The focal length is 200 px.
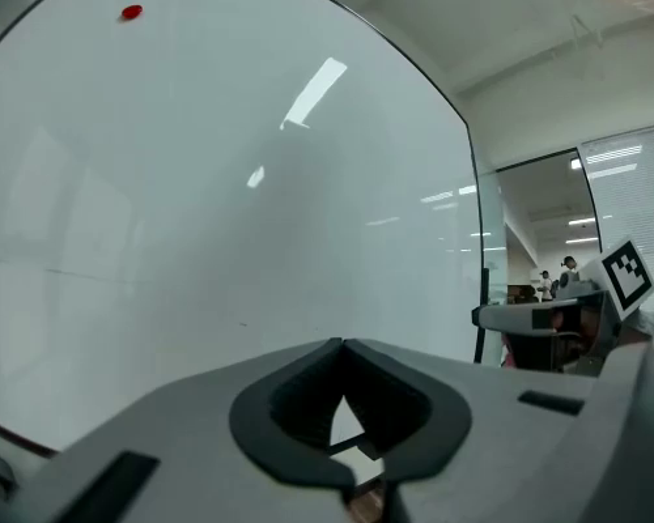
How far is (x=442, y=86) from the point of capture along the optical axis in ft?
4.90

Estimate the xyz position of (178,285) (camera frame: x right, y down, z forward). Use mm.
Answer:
(-130, 23, 153)

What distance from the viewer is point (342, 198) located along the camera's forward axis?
0.795 ft

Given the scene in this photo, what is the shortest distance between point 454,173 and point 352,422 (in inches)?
23.25

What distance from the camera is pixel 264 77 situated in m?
0.19

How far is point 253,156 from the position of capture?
18.6 cm

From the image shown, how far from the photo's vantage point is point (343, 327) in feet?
0.78

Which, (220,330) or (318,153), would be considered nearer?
(220,330)

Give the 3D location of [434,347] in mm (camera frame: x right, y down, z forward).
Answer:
(212, 175, 349)

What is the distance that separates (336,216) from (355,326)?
0.465 ft

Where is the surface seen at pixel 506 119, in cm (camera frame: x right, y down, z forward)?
(191.4, -149.7, 131.3)

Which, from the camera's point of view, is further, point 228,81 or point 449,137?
point 449,137

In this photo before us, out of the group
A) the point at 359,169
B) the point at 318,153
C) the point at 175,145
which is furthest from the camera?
the point at 359,169

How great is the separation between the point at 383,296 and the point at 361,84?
0.37m

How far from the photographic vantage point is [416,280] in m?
0.32

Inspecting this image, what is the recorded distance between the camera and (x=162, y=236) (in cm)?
14.6

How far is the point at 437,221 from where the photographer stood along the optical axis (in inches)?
14.42

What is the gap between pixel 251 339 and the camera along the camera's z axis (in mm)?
184

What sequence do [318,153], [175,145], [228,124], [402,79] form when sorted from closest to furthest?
1. [175,145]
2. [228,124]
3. [318,153]
4. [402,79]

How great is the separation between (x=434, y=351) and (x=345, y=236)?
1.003 feet

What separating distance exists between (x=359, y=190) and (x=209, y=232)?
0.625 feet

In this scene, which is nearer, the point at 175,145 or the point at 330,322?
the point at 175,145

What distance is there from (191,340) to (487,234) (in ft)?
5.43
